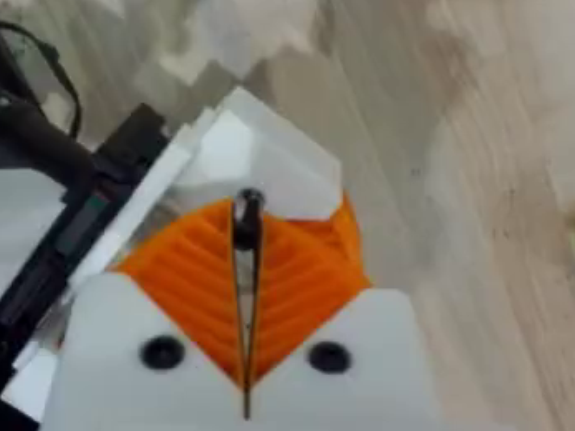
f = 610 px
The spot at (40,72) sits 39 centimeters from the camera.
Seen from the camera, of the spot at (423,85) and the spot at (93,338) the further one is the spot at (423,85).
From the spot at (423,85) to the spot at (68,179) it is 24 centimeters.
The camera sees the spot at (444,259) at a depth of 42 centimeters.
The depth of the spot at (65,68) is 38 centimeters.
